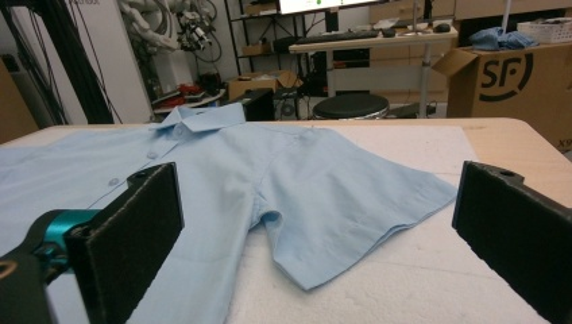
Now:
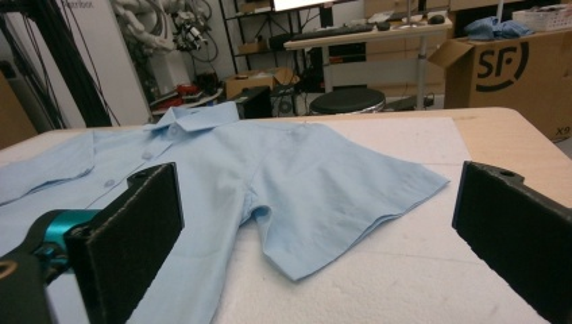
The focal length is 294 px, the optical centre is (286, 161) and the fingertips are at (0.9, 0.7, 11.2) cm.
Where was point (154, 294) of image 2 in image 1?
[159, 299]
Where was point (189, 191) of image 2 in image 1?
[195, 192]
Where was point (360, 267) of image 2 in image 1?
[374, 278]
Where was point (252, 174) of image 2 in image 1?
[261, 178]
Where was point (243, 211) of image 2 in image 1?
[252, 215]
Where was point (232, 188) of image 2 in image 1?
[241, 191]
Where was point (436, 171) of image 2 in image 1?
[448, 181]
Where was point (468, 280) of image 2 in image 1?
[486, 295]
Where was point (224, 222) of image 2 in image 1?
[233, 226]
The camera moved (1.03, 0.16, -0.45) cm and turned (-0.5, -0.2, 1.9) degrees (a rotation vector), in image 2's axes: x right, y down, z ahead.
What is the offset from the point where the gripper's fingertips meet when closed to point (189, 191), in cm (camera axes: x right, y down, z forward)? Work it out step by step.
Same point in image 1: (195, 192)
Lens distortion: small
With the camera's turn undone = (195, 192) rotated by (0.5, 0.2, -1.9) degrees = (197, 192)
Disparity in x = 197 - 189 = 8 px, too small to triangulate
Depth by eye ≈ 31.1 cm
Right of the camera = (x - centre x) · depth / focal length = (189 - 286) · 31.1 / 294 = -10.3 cm
Down from the camera = (y - centre y) · depth / focal length = (191 - 161) · 31.1 / 294 = 3.2 cm
From the fingertips = (right, down, depth) - fingertips = (-10.3, 3.2, 31.1) - (0.9, 0.7, 11.2) = (-11.2, 2.5, 19.9) cm
Between the fingers? no
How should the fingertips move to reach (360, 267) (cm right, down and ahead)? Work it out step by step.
Same point in image 1: (374, 278)
Lens distortion: small
With the camera's turn undone = (374, 278) rotated by (0.5, 0.2, -1.9) degrees = (379, 272)
Disparity in x = 379 - 360 = 19 px
Pixels from centre = 379 - 286 = 93 px
Depth = (focal length · move right - pixels from centre · move ahead) / disparity = (294 · 1.03 - 93 · (-0.45)) / 19 = (302.82 - (-41.85)) / 19 = 344.67 / 19 = 18.1 cm
Right of the camera = (x - centre x) · depth / focal length = (360 - 286) · 18.1 / 294 = 4.6 cm
Down from the camera = (y - centre y) · depth / focal length = (267 - 161) · 18.1 / 294 = 6.5 cm
From the fingertips = (right, down, depth) - fingertips = (4.6, 6.5, 18.1) - (0.9, 0.7, 11.2) = (3.7, 5.8, 6.9) cm
Between the fingers? no
